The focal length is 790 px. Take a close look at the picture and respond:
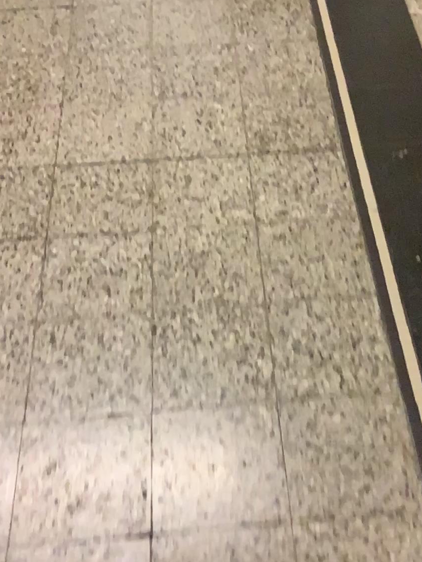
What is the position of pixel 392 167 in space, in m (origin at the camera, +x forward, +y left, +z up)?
(1.62, -0.37, 0.24)

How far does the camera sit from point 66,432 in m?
1.26

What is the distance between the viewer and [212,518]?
1.16 meters

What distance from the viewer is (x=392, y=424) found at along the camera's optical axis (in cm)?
124

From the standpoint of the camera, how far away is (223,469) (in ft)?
3.95

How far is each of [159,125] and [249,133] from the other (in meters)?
0.20

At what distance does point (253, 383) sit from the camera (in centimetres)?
130

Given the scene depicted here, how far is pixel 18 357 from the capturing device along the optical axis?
4.44 feet

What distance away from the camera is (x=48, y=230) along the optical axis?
1.55 meters

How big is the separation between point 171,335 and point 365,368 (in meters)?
0.34

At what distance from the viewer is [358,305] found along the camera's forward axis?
1.39 metres

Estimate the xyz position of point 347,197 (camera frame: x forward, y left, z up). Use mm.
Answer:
(1569, -271, 168)

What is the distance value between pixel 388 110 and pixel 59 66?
78 centimetres

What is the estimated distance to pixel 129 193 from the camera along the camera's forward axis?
161 cm

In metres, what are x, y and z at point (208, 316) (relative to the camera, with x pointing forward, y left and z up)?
(1.40, 0.00, -0.06)
